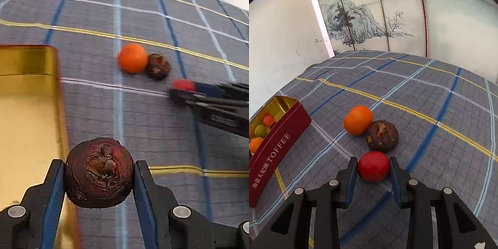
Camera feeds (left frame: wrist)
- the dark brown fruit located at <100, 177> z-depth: 100 mm
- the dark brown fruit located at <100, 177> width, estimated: 31 mm
